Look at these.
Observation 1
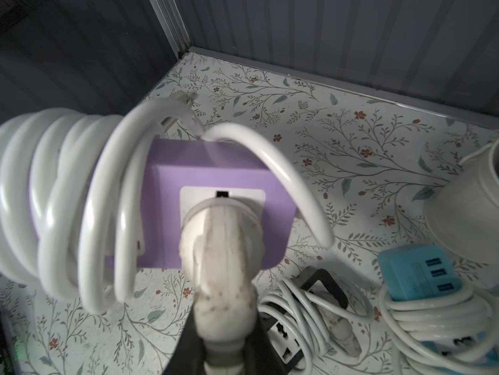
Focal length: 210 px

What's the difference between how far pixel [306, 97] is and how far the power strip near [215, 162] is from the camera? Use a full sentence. The front-to-back separation from the power strip near [215, 162] back to pixel [306, 97] is 35.8 cm.
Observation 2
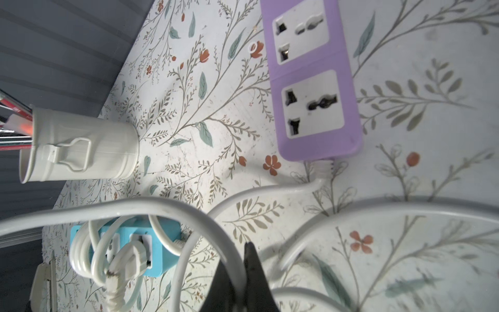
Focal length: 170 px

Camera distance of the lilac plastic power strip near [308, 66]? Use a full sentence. Along the camera's viewing axis, the lilac plastic power strip near [308, 66] is 11.2 cm out.
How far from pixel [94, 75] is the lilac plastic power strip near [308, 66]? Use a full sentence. The straight-line distance between the lilac plastic power strip near [308, 66] and pixel [94, 75] is 44.5 cm.
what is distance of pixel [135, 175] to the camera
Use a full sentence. As far as I can tell, pixel [135, 175] is 28.5 cm from the camera.
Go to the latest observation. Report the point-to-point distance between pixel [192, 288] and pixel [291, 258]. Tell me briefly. distance from pixel [192, 288] to pixel [291, 258] is roughly 13.2 cm
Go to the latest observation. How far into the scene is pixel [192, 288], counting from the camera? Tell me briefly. Pixel [192, 288] lies at roughly 20.0 cm from the camera.
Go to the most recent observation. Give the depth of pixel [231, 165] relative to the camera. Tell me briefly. The photo places pixel [231, 165] at a depth of 17.9 cm.
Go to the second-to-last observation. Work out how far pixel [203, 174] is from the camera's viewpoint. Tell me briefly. Measured from the camera, pixel [203, 174] is 7.4 cm away.
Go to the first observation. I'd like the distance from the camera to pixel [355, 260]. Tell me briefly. The photo places pixel [355, 260] at a depth of 29.9 cm.
